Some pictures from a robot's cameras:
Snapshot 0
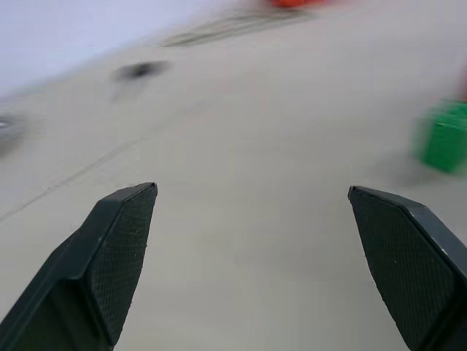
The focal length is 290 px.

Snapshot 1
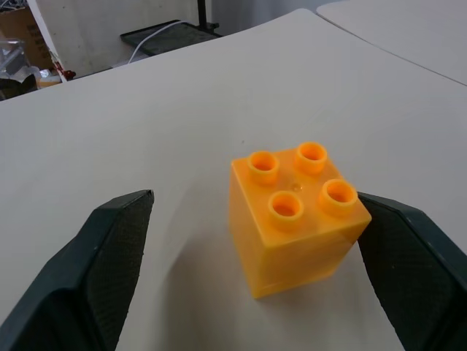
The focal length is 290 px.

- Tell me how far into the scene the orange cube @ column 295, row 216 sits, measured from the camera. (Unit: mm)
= 75
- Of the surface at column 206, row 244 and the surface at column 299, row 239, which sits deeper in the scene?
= surface at column 206, row 244
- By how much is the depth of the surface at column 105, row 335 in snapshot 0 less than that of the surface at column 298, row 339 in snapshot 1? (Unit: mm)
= 22
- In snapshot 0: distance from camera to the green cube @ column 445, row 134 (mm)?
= 210
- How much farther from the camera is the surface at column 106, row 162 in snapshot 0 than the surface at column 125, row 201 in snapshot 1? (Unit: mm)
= 254
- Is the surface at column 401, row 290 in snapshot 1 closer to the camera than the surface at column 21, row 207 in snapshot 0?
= Yes
